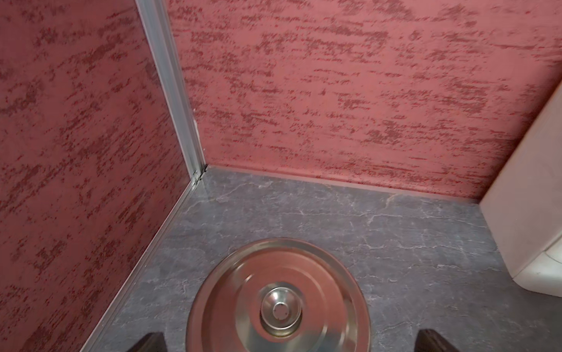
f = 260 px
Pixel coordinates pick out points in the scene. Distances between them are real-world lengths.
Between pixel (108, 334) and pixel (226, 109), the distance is 422 millimeters.
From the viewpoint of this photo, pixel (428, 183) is 573 millimeters away.
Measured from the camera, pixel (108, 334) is 364 millimeters away.
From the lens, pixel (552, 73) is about 407 millimeters away.
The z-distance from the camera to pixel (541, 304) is 375 millimeters.
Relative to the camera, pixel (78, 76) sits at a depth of 365 millimeters.
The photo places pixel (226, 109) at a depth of 576 millimeters.
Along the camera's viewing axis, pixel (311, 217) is 515 millimeters out.
